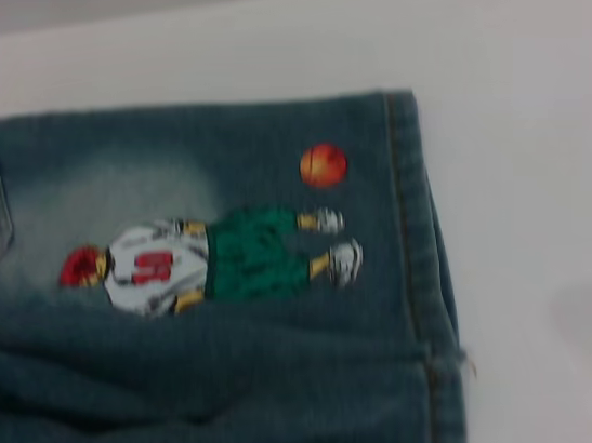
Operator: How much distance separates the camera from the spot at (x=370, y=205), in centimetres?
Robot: 34.8
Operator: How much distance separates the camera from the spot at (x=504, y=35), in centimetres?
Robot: 39.4
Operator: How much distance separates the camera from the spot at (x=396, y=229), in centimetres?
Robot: 33.7
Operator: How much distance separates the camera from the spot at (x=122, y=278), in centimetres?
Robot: 35.9
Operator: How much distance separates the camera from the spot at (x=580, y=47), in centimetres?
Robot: 37.8
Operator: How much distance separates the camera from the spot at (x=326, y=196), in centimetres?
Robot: 35.8
